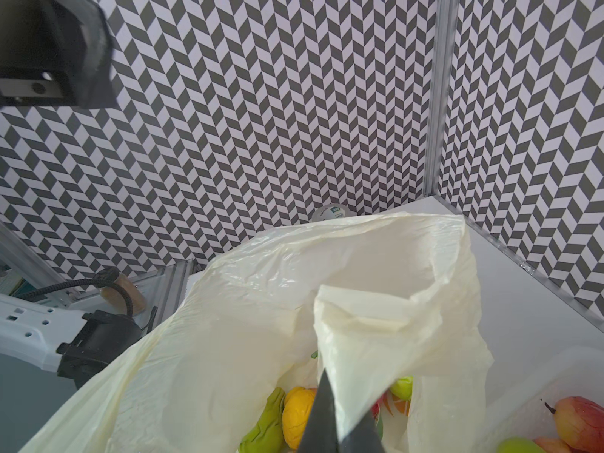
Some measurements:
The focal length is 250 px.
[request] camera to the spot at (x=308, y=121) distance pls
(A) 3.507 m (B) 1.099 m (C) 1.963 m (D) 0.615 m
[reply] D
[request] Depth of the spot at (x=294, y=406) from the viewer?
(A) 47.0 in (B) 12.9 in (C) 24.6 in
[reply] B
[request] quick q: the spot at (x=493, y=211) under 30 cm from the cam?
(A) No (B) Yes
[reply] A
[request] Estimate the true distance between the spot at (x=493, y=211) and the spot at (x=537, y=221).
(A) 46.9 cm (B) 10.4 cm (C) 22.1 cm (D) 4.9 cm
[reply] B
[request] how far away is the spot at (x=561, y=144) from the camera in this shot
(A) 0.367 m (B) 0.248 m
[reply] A
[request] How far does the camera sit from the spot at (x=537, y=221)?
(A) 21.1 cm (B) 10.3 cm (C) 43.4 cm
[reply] C
